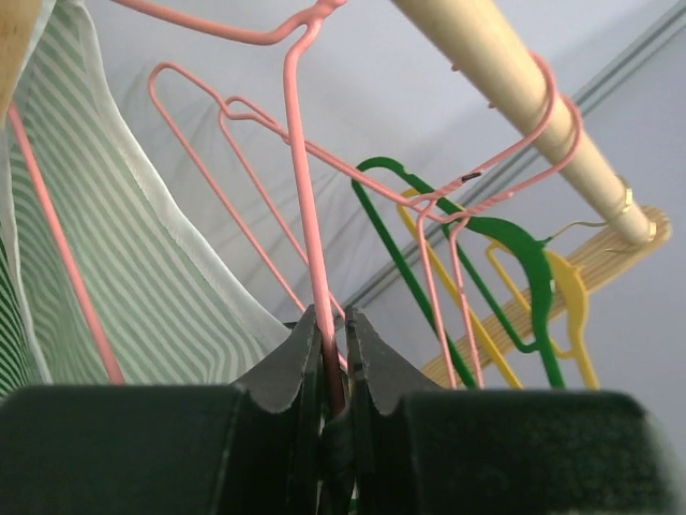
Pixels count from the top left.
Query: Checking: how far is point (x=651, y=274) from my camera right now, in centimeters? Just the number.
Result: 60.5
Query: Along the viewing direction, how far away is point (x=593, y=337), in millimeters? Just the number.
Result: 646
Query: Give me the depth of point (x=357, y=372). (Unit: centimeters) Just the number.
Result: 8.9
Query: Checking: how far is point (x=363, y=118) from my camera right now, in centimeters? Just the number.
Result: 47.0
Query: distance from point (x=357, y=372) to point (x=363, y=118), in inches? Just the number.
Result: 16.7
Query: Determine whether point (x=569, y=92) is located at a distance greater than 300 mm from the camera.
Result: Yes.
